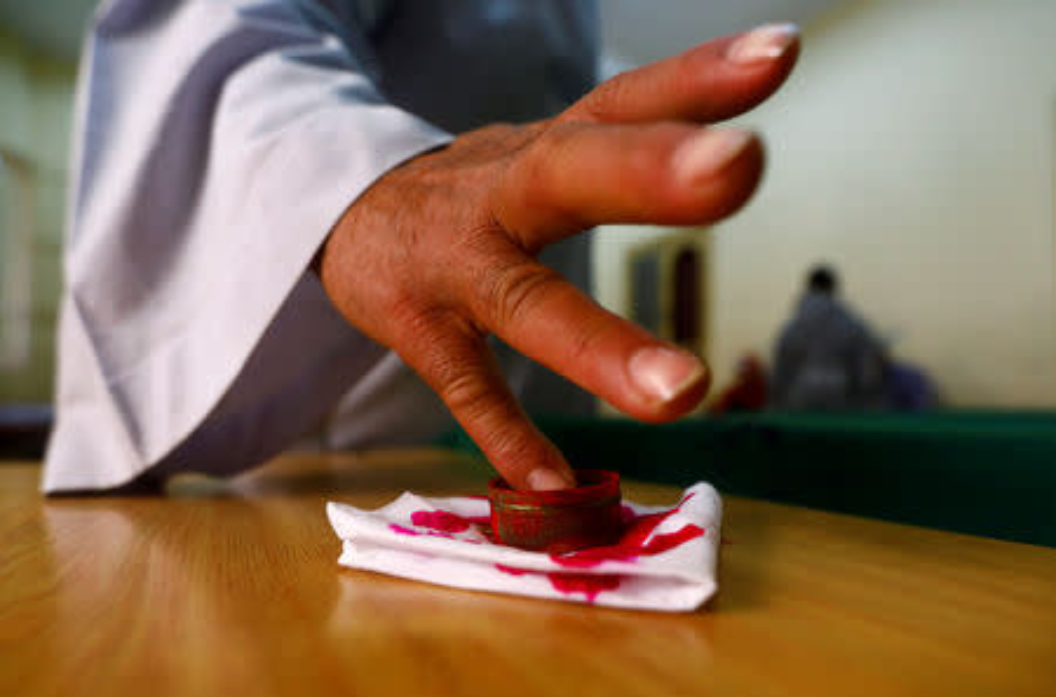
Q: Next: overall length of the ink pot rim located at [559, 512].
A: 3.8 cm
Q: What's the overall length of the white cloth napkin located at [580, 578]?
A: 10.9 cm
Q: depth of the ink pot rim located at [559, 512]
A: 27.6 cm
